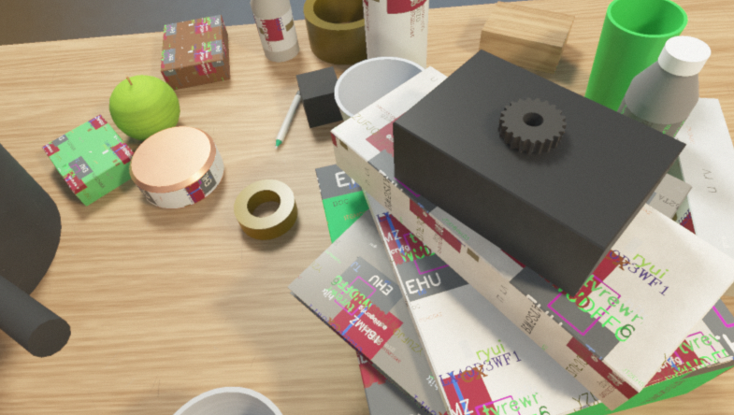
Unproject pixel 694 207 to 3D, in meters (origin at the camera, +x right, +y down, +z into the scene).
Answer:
(0.262, 0.000, 0.390)

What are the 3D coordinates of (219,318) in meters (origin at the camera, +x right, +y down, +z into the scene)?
(-0.124, 0.093, 0.401)

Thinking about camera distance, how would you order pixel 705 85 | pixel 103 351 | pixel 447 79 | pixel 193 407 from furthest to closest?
pixel 705 85, pixel 103 351, pixel 193 407, pixel 447 79

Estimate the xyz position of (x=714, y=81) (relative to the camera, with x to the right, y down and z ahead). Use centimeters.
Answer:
(37.2, -13.4, 52.2)

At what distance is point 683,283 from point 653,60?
274 mm

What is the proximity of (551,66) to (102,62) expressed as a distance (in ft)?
1.817

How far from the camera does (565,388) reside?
0.247 m

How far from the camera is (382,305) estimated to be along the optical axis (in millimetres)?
293

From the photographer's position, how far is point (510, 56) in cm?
55.2

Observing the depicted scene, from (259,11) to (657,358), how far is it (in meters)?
0.500

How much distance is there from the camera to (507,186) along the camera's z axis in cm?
22.1

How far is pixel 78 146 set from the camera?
19.45 inches

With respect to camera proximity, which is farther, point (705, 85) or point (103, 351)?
point (705, 85)

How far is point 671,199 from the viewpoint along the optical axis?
0.323 m

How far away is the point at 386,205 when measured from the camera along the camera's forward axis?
31.4cm

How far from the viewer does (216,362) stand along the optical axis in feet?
1.245

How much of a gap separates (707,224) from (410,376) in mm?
278

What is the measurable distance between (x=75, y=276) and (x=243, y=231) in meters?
0.156

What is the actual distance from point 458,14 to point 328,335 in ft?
1.476

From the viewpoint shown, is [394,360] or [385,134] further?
[385,134]

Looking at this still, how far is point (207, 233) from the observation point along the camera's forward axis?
45.2 centimetres

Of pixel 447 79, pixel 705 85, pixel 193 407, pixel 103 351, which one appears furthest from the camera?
pixel 705 85
